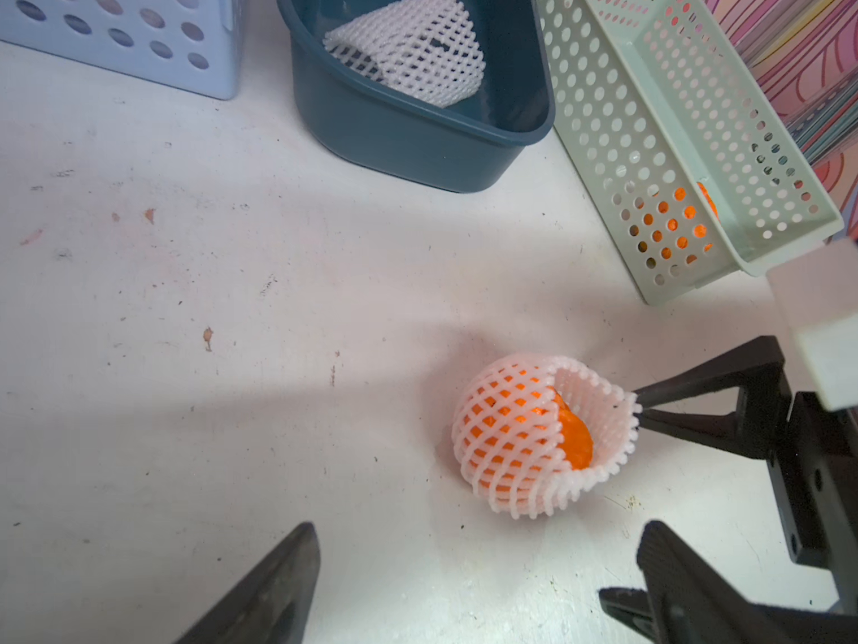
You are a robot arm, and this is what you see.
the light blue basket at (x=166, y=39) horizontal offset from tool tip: left 14.7 cm
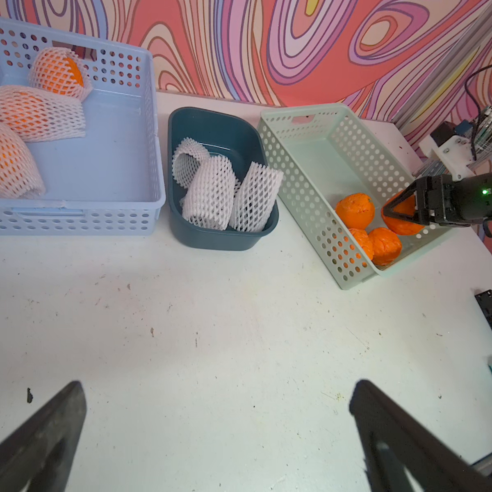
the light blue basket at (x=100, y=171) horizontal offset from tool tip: left 18.5 cm
